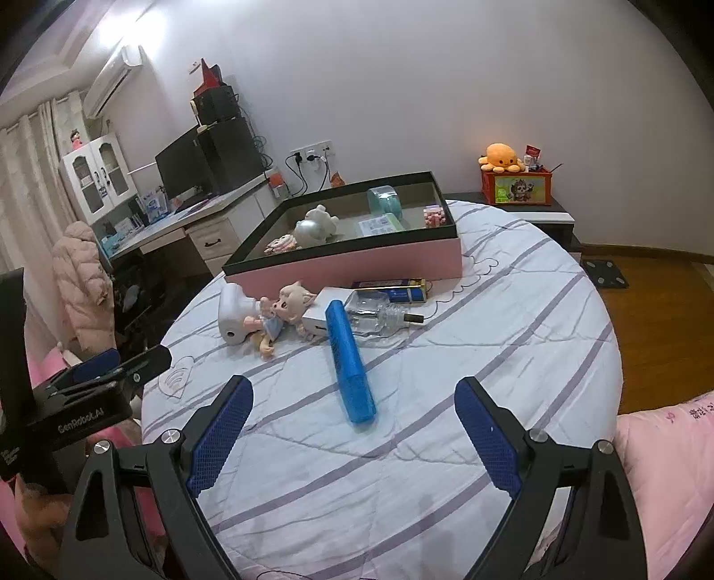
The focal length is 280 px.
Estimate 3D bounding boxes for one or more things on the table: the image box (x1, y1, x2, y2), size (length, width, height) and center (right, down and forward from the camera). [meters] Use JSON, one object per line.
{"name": "blue battery pack", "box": [326, 300, 376, 423], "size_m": [0.096, 0.021, 0.033], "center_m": [-0.007, 0.054, 0.206]}

